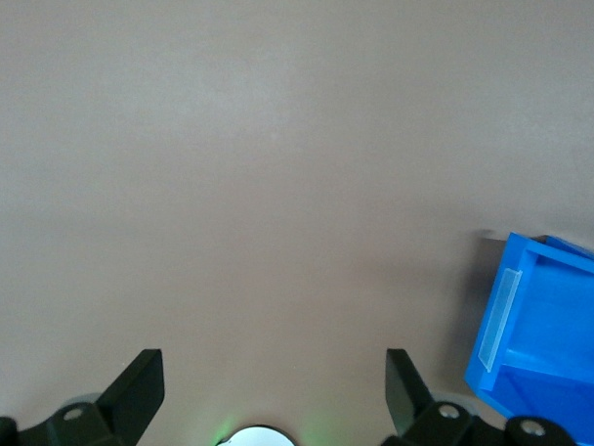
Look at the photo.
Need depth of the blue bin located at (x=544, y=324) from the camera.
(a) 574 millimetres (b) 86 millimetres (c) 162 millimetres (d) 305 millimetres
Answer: a
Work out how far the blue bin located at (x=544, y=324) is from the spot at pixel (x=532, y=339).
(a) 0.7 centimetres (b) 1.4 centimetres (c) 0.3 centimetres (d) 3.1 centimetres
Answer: d
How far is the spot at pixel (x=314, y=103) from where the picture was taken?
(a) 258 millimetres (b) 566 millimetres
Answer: b
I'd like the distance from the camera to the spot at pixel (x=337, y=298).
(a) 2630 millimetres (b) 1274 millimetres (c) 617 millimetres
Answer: c
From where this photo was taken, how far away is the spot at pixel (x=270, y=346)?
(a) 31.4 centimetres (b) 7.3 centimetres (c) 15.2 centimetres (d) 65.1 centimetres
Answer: d
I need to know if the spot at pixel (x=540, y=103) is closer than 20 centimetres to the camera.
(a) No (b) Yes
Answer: a
